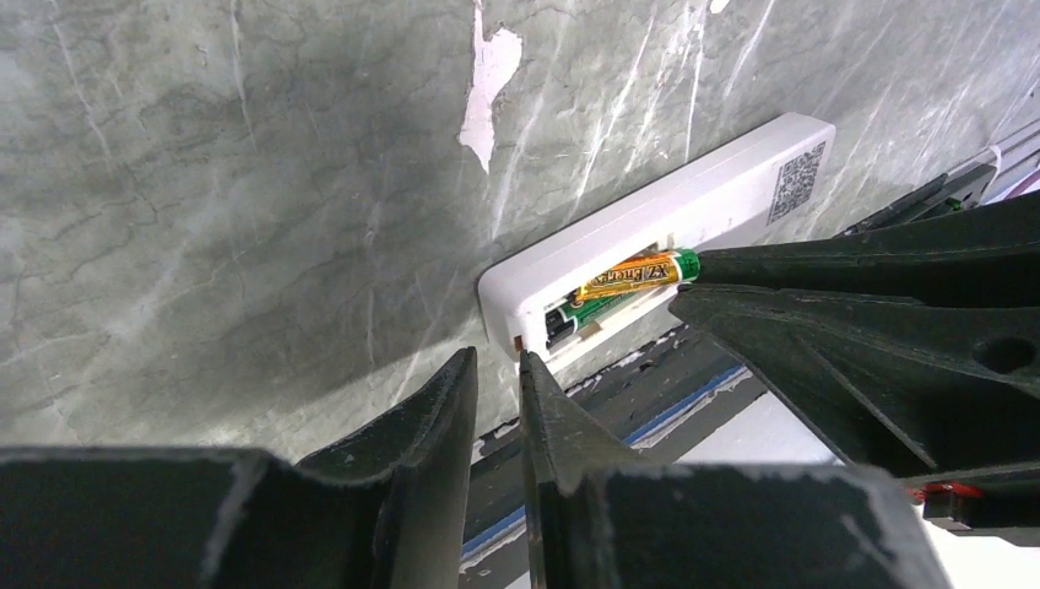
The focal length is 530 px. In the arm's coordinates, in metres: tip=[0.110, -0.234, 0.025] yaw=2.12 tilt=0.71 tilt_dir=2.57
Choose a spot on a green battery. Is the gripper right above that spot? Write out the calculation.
Green battery: pixel (572, 315)
Where the gripper would land: (462, 328)
Offset right in the picture ≈ 0.026 m
Offset up in the picture ≈ 0.005 m
Picture right, in the arm's axes = (cos(yaw), sin(yaw)) = (cos(2.12), sin(2.12)) = (-0.522, 0.853)
Picture up, in the arm's axes = (-sin(yaw), cos(yaw)) = (-0.853, -0.522)
Move = offset right × picture right + offset up × picture up = 0.026 × (-0.522, 0.853) + 0.005 × (-0.853, -0.522) = (-0.018, 0.020) m
New position = tip + move = (0.110, -0.234) + (-0.018, 0.020) = (0.092, -0.214) m
Length of the move = √((-0.018)² + 0.020²) = 0.027 m
Lined up (within 0.02 m)? 0.027 ≥ 0.02, so no
